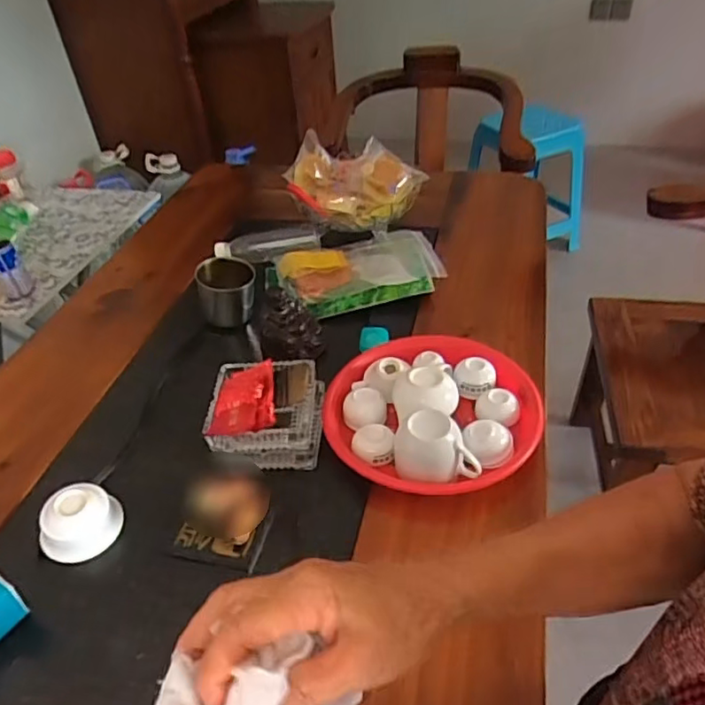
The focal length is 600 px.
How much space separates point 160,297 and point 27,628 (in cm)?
57.6

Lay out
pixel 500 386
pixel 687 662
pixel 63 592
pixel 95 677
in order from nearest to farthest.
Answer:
pixel 687 662
pixel 95 677
pixel 63 592
pixel 500 386

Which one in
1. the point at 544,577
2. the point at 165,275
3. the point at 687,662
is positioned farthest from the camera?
the point at 165,275

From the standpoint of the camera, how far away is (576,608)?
1.087 feet

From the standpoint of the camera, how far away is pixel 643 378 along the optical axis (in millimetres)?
1407

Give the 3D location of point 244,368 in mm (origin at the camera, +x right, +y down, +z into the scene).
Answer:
(-133, 20, 740)

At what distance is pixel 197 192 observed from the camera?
1222 millimetres

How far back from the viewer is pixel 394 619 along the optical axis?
282mm

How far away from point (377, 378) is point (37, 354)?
510 mm

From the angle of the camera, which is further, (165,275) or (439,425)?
(165,275)

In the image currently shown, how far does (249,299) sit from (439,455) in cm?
42.1

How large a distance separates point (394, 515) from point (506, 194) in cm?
74.9

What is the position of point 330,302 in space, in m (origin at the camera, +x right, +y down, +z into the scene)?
(-0.033, -0.077, 0.922)

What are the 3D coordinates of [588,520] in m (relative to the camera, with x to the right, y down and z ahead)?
(0.135, 0.096, 0.345)

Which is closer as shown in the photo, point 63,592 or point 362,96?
point 63,592

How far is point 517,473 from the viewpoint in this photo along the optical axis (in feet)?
2.10

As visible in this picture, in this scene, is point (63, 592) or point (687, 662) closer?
point (687, 662)

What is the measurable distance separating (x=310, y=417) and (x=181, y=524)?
0.18 m

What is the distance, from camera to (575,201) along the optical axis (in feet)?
7.15

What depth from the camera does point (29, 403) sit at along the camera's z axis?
0.82 meters

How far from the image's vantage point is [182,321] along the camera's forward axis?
867mm

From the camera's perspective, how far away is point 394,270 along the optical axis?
941mm

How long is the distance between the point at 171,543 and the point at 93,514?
90mm
